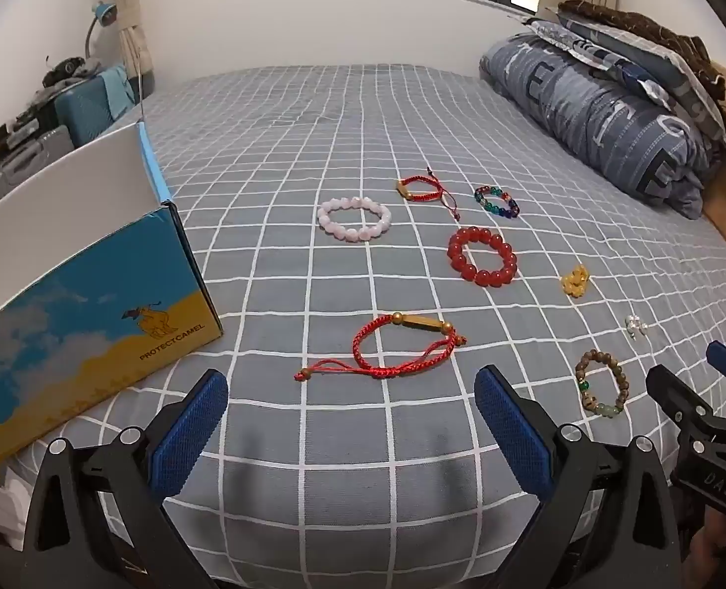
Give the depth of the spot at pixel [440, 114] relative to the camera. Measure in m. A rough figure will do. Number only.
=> 0.69
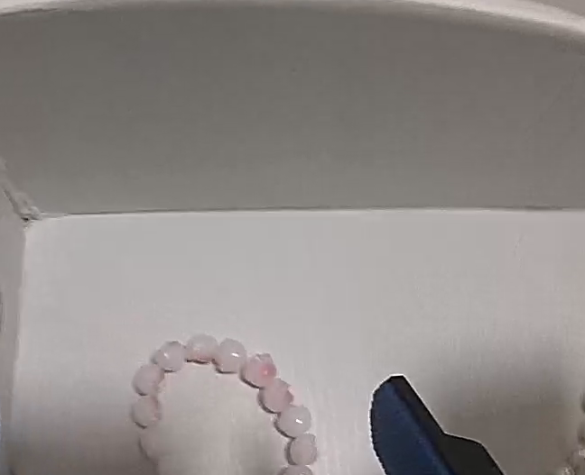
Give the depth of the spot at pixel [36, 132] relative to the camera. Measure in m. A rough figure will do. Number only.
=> 0.18
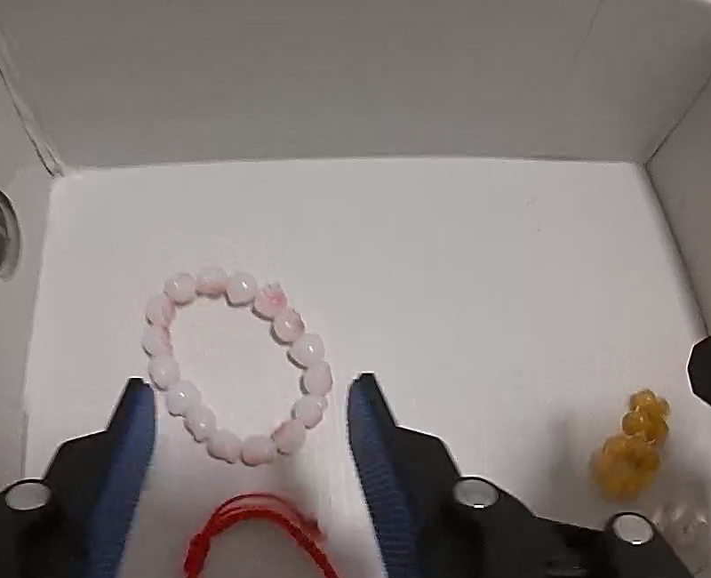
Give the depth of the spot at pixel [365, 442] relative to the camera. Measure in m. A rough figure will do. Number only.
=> 0.11
